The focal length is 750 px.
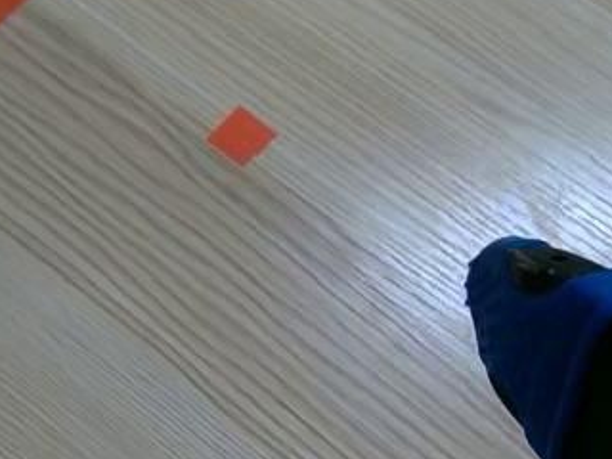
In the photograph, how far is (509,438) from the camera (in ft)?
0.905

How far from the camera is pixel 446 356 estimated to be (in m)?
0.282

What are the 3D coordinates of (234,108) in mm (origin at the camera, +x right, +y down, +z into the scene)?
(-29, -49, 301)

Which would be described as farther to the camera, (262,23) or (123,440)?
(262,23)

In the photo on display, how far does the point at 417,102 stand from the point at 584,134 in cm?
7.1

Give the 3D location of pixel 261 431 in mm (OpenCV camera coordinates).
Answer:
(-16, 72, 265)

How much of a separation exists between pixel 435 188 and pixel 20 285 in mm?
164

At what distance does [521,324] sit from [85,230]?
8.13 inches

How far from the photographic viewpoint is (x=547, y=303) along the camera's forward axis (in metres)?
0.101

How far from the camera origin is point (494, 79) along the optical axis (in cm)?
32.1

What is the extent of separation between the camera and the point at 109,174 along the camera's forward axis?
28.6cm

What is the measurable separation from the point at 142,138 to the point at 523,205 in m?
0.154

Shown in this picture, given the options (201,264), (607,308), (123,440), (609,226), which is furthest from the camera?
(609,226)

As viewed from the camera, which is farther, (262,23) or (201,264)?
(262,23)

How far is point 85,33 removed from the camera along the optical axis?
303 millimetres

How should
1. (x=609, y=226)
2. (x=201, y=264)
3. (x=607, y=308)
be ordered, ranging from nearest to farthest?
(x=607, y=308) → (x=201, y=264) → (x=609, y=226)

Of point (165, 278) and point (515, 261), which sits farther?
point (165, 278)

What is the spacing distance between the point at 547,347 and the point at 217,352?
7.28 inches

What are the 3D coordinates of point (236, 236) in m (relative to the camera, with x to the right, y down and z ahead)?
(-0.027, 0.003, 0.286)

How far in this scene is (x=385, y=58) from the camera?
0.317 meters

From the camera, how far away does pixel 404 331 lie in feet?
0.929

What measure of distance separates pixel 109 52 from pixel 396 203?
0.429 ft

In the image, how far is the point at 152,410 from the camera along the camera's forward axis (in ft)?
0.861
